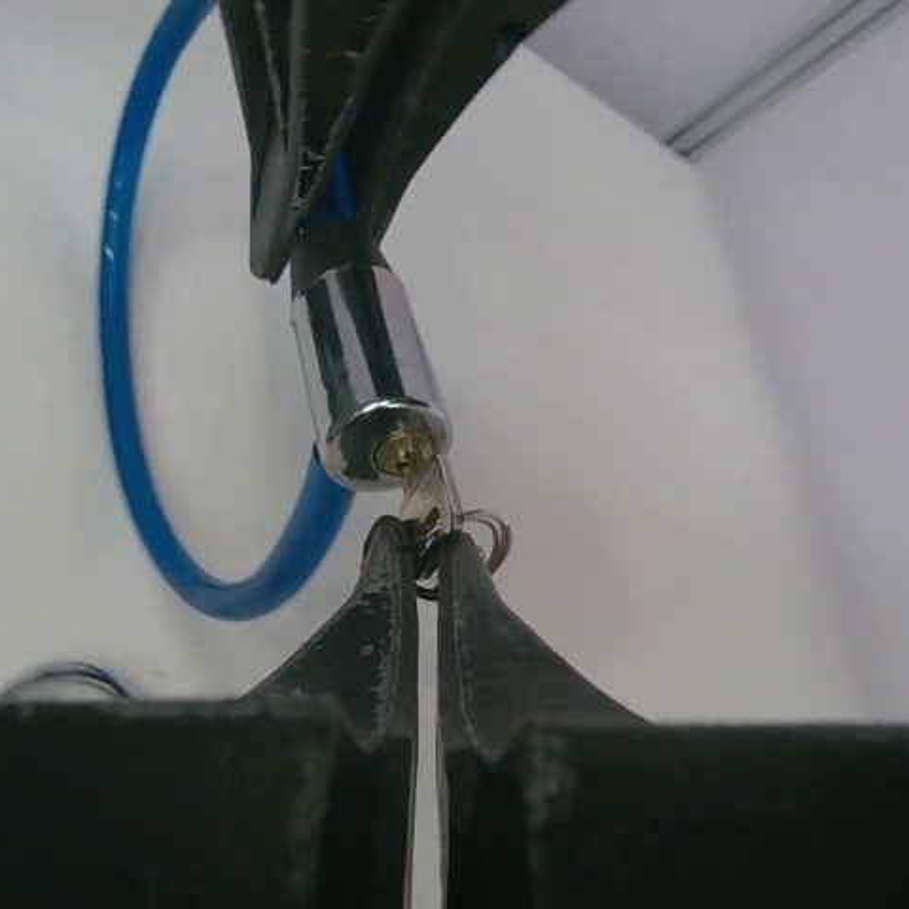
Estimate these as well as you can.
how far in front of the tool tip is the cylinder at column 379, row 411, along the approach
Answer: 0.6 inches
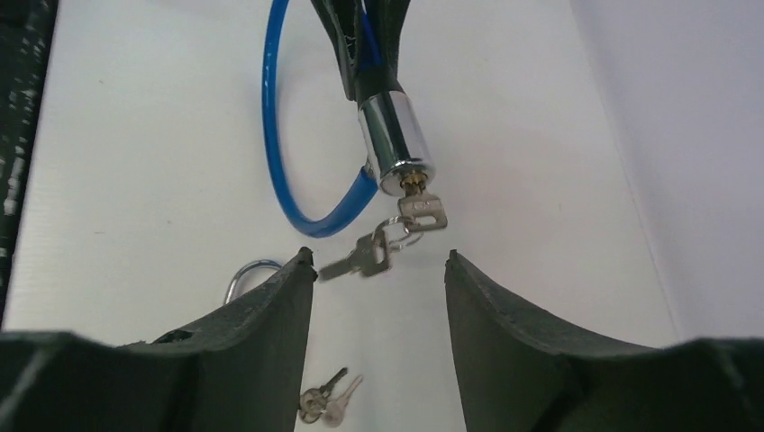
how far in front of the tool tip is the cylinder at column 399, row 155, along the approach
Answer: 1.3 inches
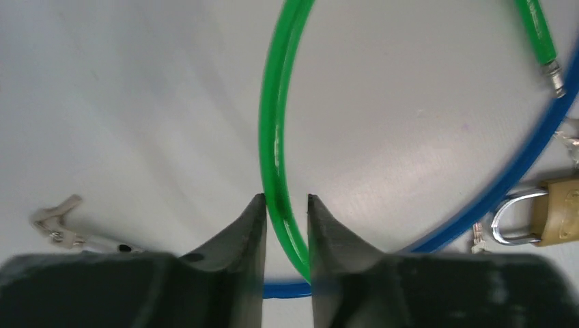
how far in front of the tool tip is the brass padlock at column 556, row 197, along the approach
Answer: 2.4 inches
